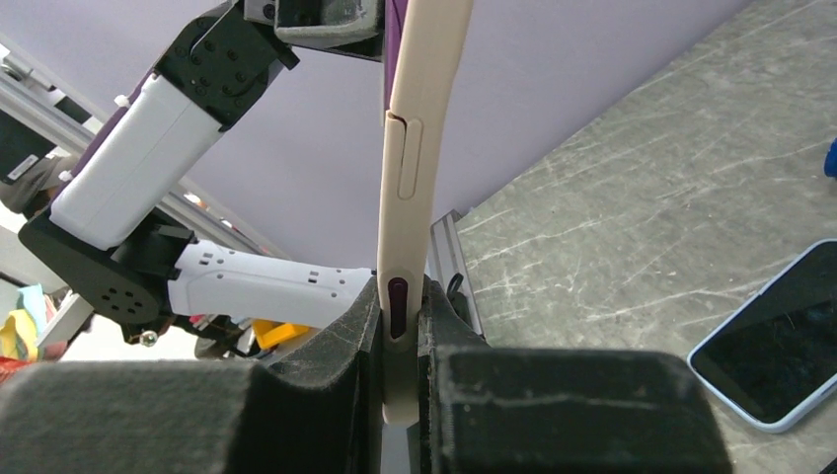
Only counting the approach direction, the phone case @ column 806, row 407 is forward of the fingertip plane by 0.012 meters.
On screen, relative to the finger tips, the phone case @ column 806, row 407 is lower.
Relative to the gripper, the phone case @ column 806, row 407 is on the right.
